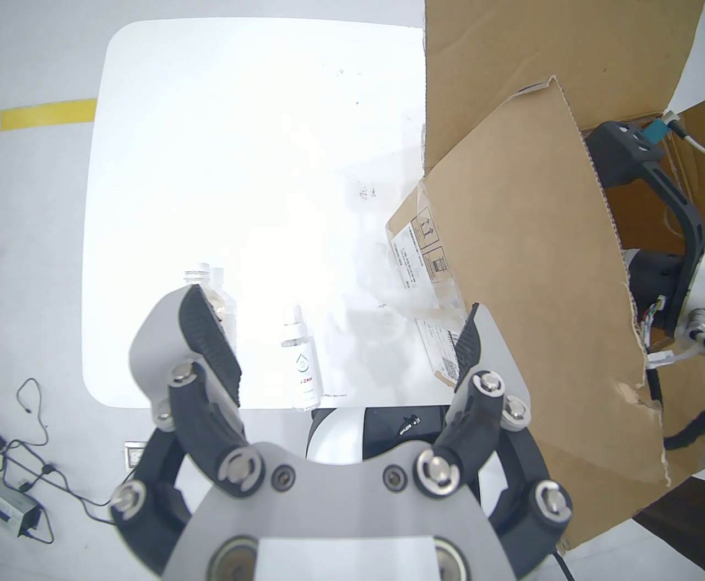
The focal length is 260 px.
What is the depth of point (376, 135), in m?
0.39
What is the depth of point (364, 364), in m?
0.39
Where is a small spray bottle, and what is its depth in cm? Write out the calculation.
Position in the image: (299, 362)
Endpoints: (287, 307), (309, 409)
Apparent size = √((309 − 287)² + (409 − 307)²) = 104 px
Actual size ≈ 13.7 cm
Depth = focal length × actual size / apparent size = 260 × 13.7 / 104 = 34.2 cm
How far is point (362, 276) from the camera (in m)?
0.39
